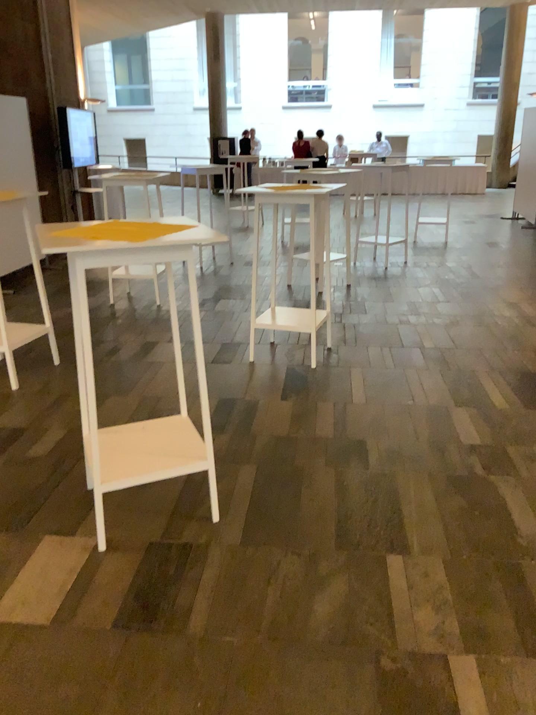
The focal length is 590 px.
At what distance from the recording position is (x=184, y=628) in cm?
194

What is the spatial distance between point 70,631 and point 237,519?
0.79 metres

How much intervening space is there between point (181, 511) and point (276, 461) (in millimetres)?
598

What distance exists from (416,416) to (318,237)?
4.31ft

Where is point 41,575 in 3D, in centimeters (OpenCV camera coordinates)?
(-84, 81, 219)

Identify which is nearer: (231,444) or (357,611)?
(357,611)

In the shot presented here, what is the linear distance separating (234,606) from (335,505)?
71cm

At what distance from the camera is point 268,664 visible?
1.80 meters

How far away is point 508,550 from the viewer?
90.2 inches

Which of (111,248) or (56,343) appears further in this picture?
(56,343)

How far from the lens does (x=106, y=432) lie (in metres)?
2.59

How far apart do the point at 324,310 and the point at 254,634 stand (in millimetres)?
2493

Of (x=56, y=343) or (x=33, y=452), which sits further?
(x=56, y=343)

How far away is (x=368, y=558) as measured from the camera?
7.40 feet

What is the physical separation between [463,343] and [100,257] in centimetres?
326

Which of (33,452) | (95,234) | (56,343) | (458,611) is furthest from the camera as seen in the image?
(56,343)

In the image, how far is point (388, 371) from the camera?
405 cm

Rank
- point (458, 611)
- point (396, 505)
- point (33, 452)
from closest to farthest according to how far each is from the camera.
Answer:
1. point (458, 611)
2. point (396, 505)
3. point (33, 452)

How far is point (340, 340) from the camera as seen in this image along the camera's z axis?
15.2 ft

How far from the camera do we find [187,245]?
2227mm

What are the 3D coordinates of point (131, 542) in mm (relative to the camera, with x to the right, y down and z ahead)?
(-551, 745, 2375)

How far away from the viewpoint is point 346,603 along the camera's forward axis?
204 centimetres

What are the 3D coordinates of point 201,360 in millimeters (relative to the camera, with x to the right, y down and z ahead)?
(-254, 18, 2213)
